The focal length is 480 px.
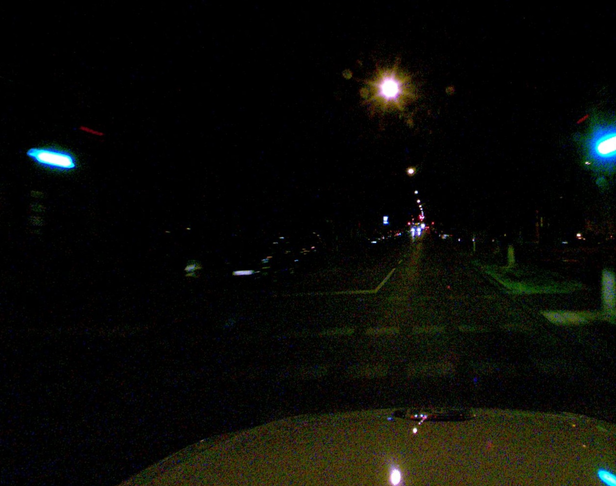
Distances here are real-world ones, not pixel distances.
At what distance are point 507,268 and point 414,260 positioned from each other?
8974 millimetres

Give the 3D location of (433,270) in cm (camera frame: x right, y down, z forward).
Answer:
(473, 106, 1793)

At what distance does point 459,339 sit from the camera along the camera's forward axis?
6.29 m

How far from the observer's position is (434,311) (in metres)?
8.64

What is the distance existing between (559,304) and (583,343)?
3.05 meters

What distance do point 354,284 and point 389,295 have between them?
2.83 metres

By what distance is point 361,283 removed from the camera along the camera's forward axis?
1428 centimetres

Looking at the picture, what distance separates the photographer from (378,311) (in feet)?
30.1

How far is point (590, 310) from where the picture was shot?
7.44 m

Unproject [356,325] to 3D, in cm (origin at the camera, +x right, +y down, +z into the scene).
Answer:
(77, 132, 776)

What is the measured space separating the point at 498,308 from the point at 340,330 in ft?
10.6

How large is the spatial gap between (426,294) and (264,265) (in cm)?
590

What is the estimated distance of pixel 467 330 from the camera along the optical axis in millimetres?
6743

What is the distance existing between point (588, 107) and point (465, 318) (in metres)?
3.89

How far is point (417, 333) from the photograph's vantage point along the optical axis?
22.9 feet

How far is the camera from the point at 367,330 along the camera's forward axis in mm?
7401

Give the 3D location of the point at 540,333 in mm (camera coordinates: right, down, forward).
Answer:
(3249, 1294, 6292)

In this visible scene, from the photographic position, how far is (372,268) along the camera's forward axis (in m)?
19.9
